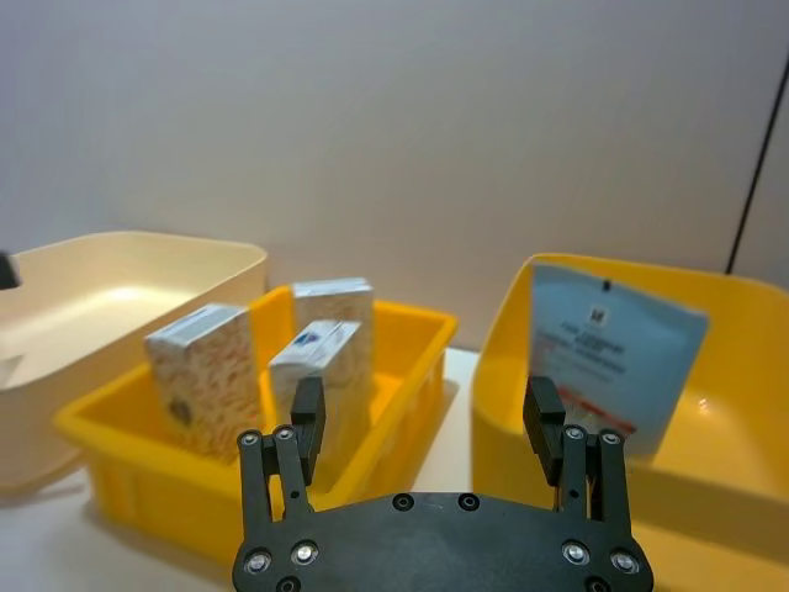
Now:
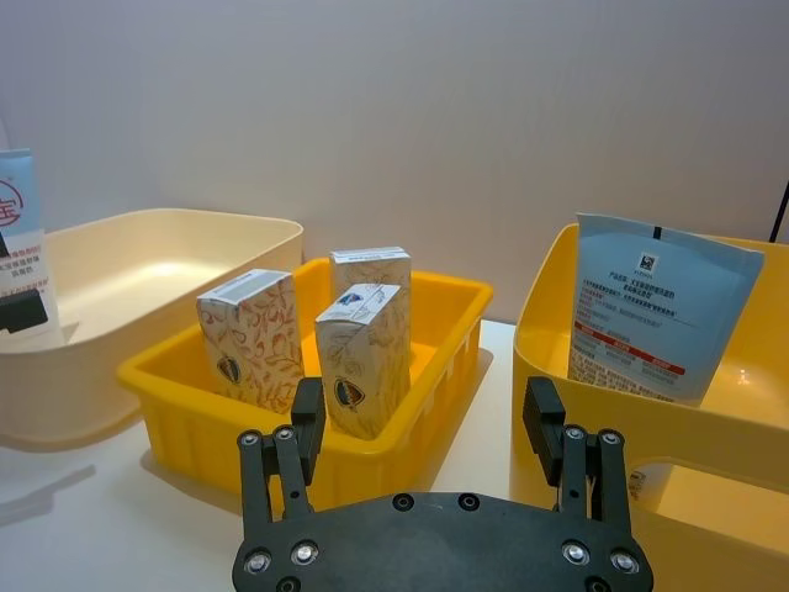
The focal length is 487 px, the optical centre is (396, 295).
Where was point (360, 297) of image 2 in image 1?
[317, 337]
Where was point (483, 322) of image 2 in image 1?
[449, 352]
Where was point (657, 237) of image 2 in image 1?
[606, 291]
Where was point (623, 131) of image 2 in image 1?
[583, 165]
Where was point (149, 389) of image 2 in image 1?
[90, 438]
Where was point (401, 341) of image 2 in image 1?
[361, 379]
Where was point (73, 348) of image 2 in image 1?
[12, 391]
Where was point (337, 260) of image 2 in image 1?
[297, 294]
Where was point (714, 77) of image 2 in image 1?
[668, 116]
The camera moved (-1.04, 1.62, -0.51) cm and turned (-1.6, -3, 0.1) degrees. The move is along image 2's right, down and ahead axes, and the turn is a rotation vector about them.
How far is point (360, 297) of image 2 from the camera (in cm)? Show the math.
In image 1: (317, 337)
Lens distortion: small
With the camera's turn undone = (317, 337) rotated by (1.6, 3, -0.1) degrees = (343, 323)
Disparity in y = 323 - 297 = 26 px
Pixels from centre = 323 - 295 = 28 px
Depth = (focal length × move down - pixels from centre × move ahead) / disparity = (487 × 1.62 - 28 × (-0.51)) / 26 = (788.94 - (-14.28)) / 26 = 803.22 / 26 = 30.9 cm
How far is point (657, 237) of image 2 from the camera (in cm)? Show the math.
In image 1: (606, 291)
Lens distortion: small
With the camera's turn undone = (606, 291) rotated by (1.6, 3, -0.1) degrees = (637, 277)
Disparity in y = 277 - 237 = 40 px
Pixels from centre = 277 - 295 = -18 px
Depth = (focal length × move down - pixels from centre × move ahead) / disparity = (487 × 1.62 - (-18) × (-0.51)) / 40 = (788.94 - 9.18) / 40 = 779.76 / 40 = 19.5 cm
